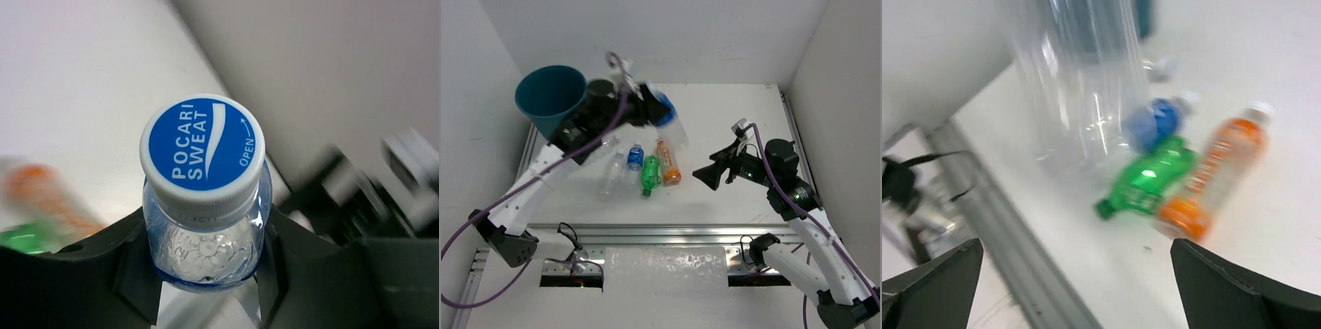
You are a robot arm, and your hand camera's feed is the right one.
Right now, the grey metal rail at (1027,276) is 37 centimetres from the gripper tips.
